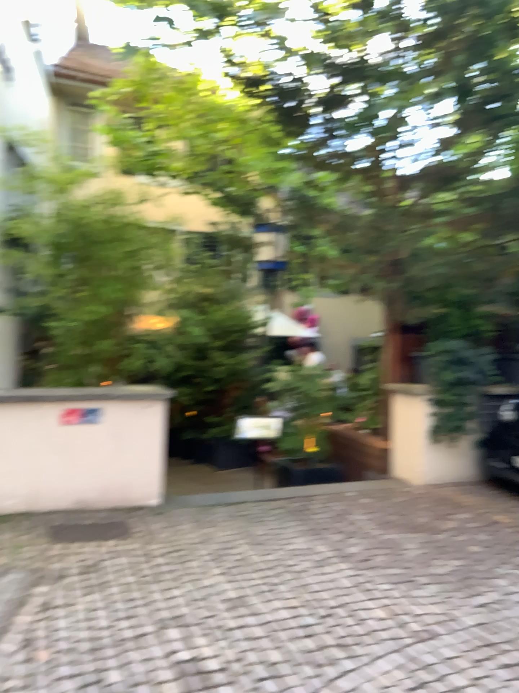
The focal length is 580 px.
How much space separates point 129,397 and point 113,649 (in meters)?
2.24

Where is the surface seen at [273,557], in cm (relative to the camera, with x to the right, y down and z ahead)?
(9, 138, 369)

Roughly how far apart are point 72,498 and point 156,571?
4.35 feet

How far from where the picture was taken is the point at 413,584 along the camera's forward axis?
11.3ft

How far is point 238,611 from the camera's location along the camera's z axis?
2963 mm

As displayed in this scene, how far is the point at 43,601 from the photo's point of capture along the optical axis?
2922 mm

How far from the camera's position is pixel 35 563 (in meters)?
3.37

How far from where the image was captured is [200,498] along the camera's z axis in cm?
477

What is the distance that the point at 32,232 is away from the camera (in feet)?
15.4

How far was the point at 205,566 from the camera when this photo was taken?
349cm

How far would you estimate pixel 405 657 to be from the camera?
2.66 metres

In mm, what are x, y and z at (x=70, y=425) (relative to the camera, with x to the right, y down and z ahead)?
(-1410, 644, 4367)

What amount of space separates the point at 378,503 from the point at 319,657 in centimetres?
239

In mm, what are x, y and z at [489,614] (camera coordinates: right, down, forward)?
(1239, 1477, 3127)

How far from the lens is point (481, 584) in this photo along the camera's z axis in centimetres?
350
